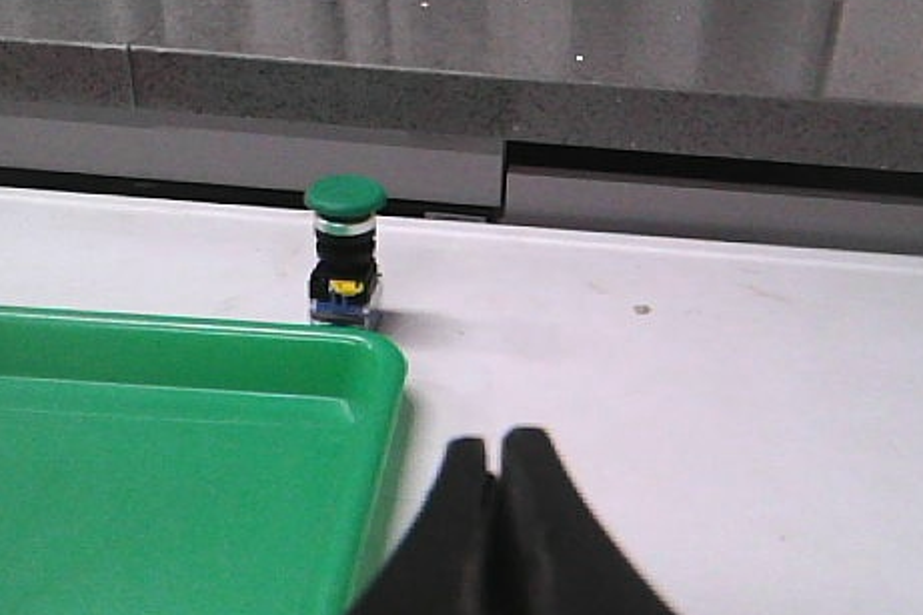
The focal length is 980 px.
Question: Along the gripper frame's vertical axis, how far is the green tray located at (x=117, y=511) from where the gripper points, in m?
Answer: down 0.157 m

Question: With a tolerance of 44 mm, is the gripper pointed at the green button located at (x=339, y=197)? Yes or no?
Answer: no

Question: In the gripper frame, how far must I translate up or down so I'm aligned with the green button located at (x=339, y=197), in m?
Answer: down 0.070 m

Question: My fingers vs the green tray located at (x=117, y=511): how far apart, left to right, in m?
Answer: left 0.144 m

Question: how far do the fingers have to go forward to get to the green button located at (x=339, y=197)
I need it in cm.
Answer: 33.6 cm

